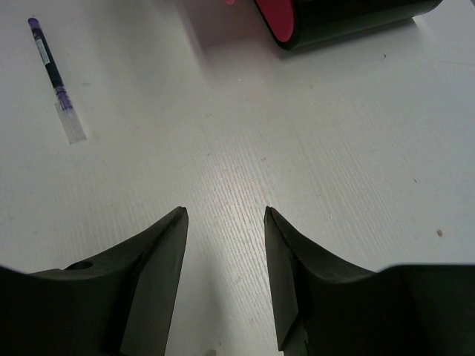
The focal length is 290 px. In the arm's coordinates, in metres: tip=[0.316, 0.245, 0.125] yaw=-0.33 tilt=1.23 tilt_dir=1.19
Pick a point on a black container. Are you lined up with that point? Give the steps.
Black container: pixel (297, 22)
Spot straight below the gripper: (212, 242)
Offset right in the image ≈ 0.069 m
Offset up in the image ≈ 0.198 m
Image right, in the arm's axes = (cos(yaw), sin(yaw)) = (cos(-0.33), sin(-0.33)) = (0.946, -0.324)
Image up, in the arm's axes = (-sin(yaw), cos(yaw)) = (0.324, 0.946)
Move = offset right * image right + offset up * image up = 0.069 * (0.946, -0.324) + 0.198 * (0.324, 0.946) = (0.129, 0.165) m
Target = tip + move = (0.316, 0.245) + (0.129, 0.165) = (0.445, 0.410) m
Length of the move = sqrt(0.129^2 + 0.165^2) = 0.209 m
Lined up (within 0.02 m)? 0.209 >= 0.02, so no
